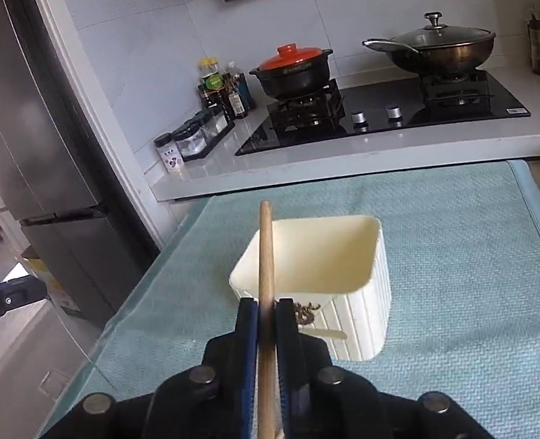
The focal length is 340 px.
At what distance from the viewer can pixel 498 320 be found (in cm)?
34.3

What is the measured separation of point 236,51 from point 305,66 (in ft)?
1.56

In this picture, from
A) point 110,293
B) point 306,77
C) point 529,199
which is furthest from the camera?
point 110,293

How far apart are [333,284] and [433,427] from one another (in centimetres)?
39.1

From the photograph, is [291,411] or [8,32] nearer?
[291,411]

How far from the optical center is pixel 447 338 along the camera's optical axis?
355mm

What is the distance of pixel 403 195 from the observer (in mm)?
613

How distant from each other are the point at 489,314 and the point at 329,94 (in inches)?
29.92

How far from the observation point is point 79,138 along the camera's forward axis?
2.740ft

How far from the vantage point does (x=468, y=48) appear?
2.069 feet

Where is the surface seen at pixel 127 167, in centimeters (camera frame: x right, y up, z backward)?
(-39.0, 14.2, -87.1)

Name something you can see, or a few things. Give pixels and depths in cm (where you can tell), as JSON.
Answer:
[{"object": "mat", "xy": [464, 277], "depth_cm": 41.8}, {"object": "fridge", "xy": [9, 121], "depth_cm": 92.9}, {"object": "single chopstick", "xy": [265, 266]}]

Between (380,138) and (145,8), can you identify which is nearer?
(380,138)

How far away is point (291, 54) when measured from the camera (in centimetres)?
88.2

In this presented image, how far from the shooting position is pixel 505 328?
328 mm

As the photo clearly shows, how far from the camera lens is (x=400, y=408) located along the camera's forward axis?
69mm

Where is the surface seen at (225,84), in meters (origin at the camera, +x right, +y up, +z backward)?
(-0.161, 0.497, -1.181)

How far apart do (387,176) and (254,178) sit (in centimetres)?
31.1
